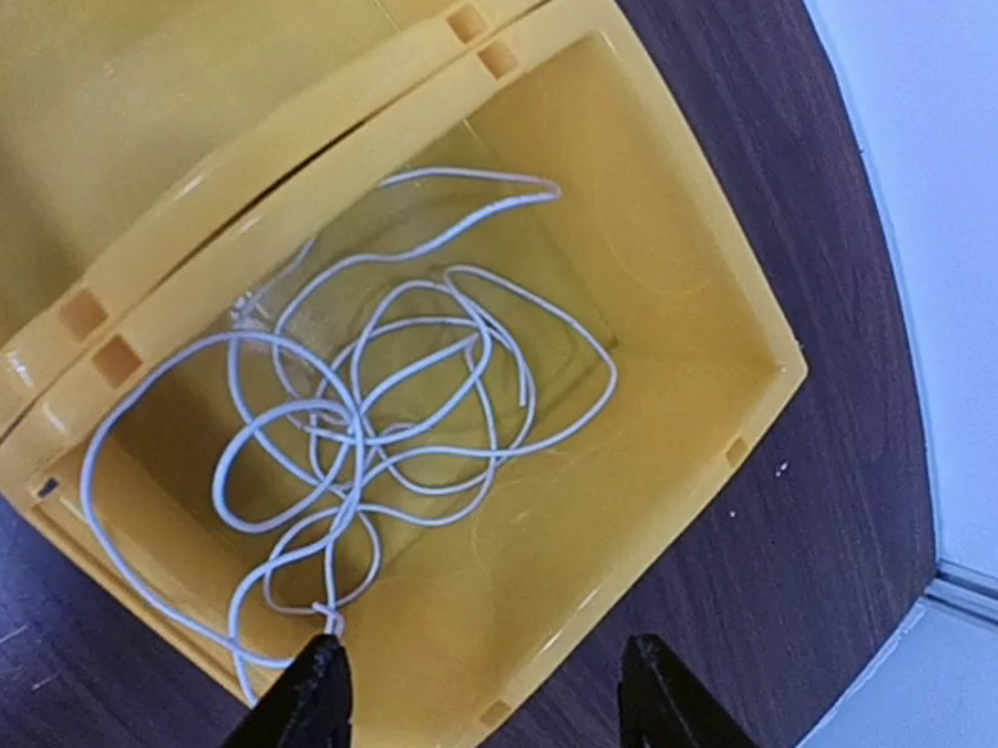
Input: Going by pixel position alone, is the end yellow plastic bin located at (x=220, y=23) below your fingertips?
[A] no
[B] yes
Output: [A] no
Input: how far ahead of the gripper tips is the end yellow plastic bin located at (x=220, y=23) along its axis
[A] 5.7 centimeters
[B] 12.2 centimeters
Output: [B] 12.2 centimeters
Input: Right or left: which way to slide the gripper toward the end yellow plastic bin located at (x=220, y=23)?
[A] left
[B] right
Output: [A] left
